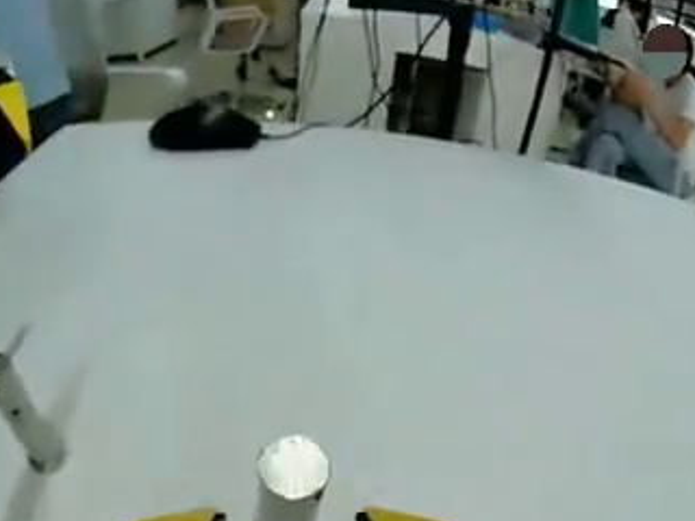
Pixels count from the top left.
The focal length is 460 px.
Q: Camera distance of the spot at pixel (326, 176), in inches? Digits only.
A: 15.7
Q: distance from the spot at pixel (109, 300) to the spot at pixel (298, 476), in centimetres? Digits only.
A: 18.5
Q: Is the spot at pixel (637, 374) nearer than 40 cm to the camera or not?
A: Yes.
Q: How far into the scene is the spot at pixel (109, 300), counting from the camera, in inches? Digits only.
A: 9.5
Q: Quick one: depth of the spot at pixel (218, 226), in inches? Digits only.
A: 12.4
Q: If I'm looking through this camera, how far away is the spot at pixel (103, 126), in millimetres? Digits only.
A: 460
